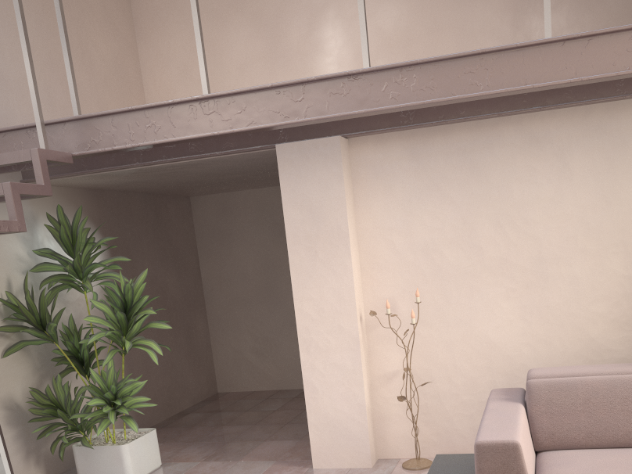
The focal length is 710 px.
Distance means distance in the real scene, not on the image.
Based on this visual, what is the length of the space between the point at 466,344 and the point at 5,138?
2940 millimetres

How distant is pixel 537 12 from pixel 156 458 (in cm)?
444

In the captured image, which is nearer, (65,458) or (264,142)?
(264,142)

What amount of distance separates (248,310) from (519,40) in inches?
138

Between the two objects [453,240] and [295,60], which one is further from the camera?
[295,60]

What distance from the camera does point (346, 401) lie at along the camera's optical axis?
4.36 meters

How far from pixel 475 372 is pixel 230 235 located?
3.70m

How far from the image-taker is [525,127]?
4.21m

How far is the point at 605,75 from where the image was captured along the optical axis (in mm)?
3392

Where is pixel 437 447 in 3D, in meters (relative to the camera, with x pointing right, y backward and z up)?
(0.78, -4.37, -1.33)

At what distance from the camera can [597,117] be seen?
4.09 metres

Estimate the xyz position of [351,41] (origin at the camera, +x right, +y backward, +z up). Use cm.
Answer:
(31, -638, 156)

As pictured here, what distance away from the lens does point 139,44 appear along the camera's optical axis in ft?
22.9

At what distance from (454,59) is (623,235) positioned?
1.41 m

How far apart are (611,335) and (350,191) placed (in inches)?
70.0

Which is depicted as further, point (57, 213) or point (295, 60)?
point (295, 60)

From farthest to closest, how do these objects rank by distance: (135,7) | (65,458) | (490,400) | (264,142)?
(135,7), (65,458), (264,142), (490,400)

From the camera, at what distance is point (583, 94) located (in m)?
4.10

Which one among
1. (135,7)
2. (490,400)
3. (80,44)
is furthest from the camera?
(135,7)

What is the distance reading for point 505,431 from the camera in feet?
9.14

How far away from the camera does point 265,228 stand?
7.28 metres

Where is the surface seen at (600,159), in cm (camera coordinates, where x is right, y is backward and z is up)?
(159, -408, 43)

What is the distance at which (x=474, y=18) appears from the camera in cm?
608
